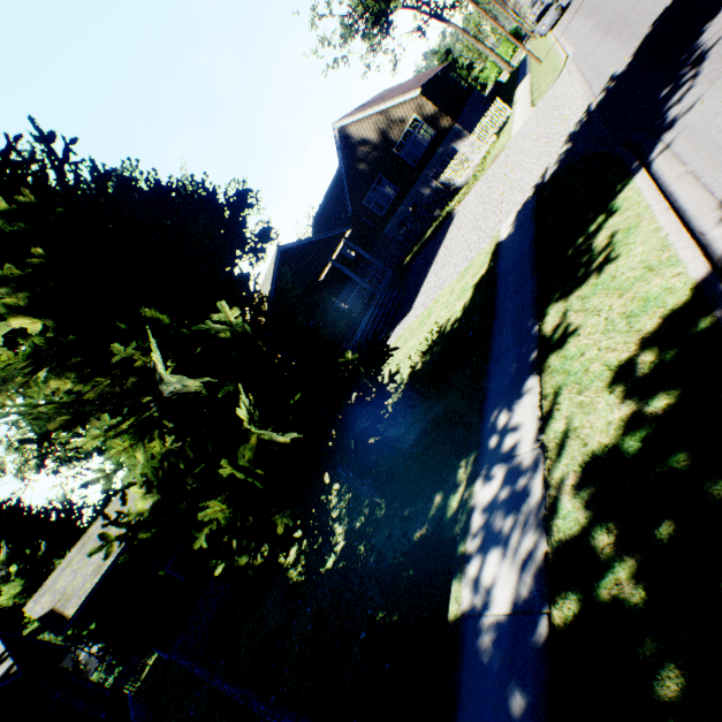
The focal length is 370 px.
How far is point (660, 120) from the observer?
648cm

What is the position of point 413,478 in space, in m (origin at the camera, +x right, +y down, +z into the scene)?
(0.98, 2.17, 6.85)

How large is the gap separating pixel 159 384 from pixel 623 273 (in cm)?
663

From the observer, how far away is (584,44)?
1561cm

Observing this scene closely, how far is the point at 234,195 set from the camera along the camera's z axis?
39.3 m

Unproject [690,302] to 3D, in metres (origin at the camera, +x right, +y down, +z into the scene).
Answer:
(3.31, -0.59, 3.70)

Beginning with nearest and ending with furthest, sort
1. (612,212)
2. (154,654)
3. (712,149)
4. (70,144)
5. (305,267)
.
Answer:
1. (712,149)
2. (612,212)
3. (70,144)
4. (305,267)
5. (154,654)

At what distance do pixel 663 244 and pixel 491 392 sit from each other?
2947 mm

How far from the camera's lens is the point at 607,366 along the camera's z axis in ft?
13.7

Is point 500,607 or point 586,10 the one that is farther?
point 586,10

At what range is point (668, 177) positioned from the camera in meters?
5.37

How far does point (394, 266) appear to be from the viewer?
3281cm

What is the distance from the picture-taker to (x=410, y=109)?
26.6 m

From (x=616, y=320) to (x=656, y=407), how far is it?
4.81 feet

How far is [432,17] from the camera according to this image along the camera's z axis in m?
39.5

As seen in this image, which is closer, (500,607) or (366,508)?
(500,607)

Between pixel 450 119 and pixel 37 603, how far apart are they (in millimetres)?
35129

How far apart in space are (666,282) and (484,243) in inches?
324

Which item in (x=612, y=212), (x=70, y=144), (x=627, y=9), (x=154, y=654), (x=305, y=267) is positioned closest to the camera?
(x=612, y=212)

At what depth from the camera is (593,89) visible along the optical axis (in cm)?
1082

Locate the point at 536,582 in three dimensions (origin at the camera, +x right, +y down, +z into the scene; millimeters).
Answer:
(1639, 2066, 3467)

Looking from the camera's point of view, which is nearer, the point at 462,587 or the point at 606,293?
the point at 462,587

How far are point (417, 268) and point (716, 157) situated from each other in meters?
16.3
